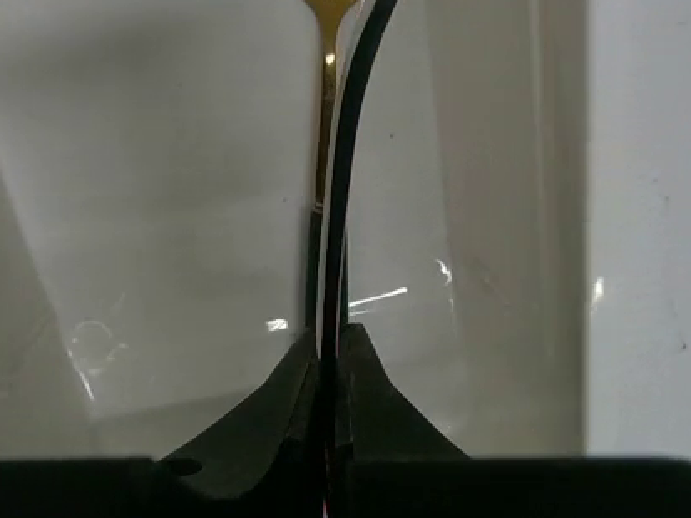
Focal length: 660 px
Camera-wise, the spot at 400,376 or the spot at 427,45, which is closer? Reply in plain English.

The spot at 427,45.

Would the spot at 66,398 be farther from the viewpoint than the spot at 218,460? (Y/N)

Y

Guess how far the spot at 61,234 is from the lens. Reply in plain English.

Its depth is about 18.7 centimeters.

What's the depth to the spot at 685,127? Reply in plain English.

About 20.1 centimeters from the camera.

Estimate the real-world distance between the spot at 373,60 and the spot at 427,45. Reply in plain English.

Somewhere around 1.5 centimeters.

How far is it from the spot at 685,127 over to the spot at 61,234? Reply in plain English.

Looks like 18.9 centimeters.

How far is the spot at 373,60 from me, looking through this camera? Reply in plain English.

The spot at 373,60 sits about 17.8 centimeters away.

